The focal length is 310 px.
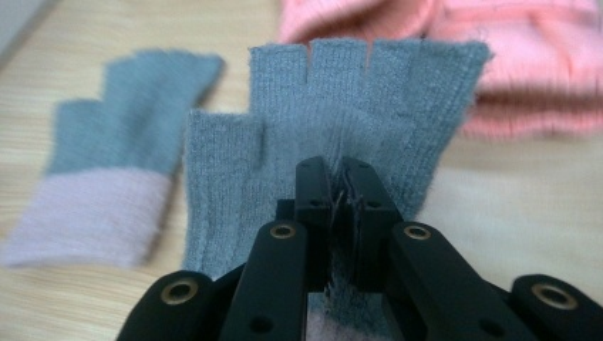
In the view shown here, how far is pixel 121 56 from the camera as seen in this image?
0.814ft

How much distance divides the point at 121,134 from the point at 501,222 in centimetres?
21.8

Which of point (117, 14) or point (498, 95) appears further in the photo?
point (117, 14)

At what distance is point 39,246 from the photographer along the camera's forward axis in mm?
154

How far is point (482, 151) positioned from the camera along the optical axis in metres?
0.17

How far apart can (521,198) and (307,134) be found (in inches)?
4.75

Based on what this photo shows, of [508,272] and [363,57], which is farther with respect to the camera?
[508,272]

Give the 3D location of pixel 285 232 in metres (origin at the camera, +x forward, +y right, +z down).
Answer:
(0.072, -0.004, 0.014)

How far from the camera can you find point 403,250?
0.209 ft

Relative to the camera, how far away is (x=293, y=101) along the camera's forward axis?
0.375 ft

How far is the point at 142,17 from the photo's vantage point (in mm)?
268

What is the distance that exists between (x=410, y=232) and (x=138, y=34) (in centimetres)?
27.8

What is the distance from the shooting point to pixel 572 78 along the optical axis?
12.9 centimetres

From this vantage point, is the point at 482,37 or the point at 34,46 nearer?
the point at 482,37

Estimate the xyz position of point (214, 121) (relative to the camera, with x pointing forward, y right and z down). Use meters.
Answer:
(0.110, -0.031, -0.017)

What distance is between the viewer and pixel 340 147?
0.11m

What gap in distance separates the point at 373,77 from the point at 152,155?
0.14 m

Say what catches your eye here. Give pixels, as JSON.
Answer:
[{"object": "pink cuff", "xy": [330, 328]}]
